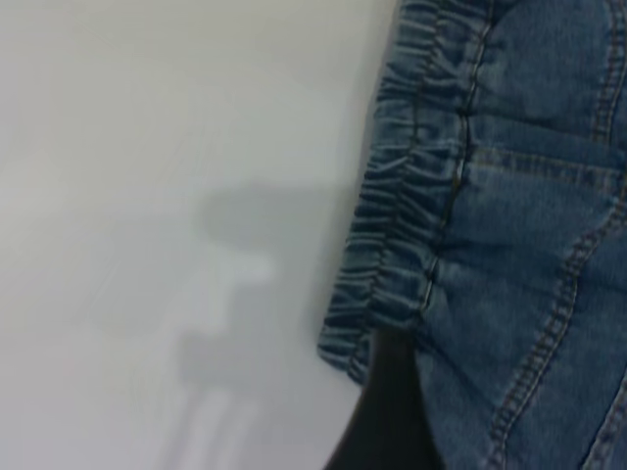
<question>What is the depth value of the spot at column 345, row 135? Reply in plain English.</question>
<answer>Roughly 29.0 cm.</answer>
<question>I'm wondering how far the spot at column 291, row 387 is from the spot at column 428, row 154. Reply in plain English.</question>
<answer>Around 12.6 cm.</answer>
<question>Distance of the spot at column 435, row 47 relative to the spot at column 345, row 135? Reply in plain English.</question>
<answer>About 5.7 cm apart.</answer>
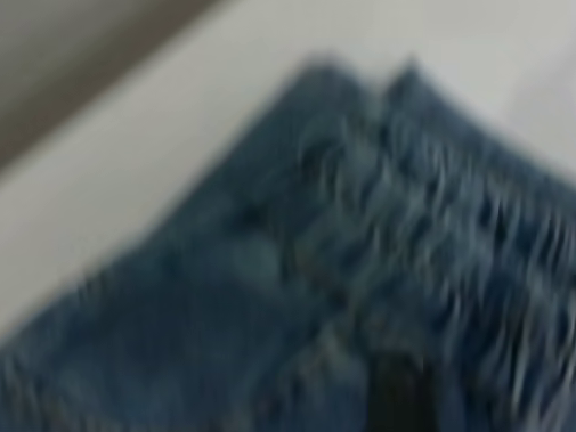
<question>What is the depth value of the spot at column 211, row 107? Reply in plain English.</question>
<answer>Roughly 29.4 cm.</answer>
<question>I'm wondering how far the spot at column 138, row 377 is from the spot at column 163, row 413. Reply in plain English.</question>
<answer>Around 1.6 cm.</answer>
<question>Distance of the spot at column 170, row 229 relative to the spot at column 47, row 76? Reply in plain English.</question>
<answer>About 8.9 cm apart.</answer>
